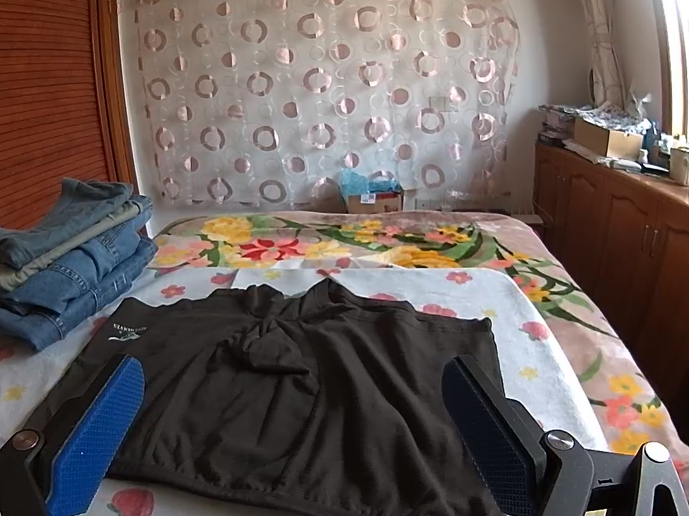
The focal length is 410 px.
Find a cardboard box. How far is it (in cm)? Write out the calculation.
Pixel: (381, 199)
Edges: (346, 204), (402, 202)
Size in pixels = √((402 − 346)² + (204 − 202)²) = 56 px
Physical size ≈ 29.2 cm
Distance from the camera = focal length × physical size / size in pixels = 410 × 29.2 / 56 = 213.8 cm
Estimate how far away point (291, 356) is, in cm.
36.4
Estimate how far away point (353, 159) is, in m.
2.171
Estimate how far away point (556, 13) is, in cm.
158.0
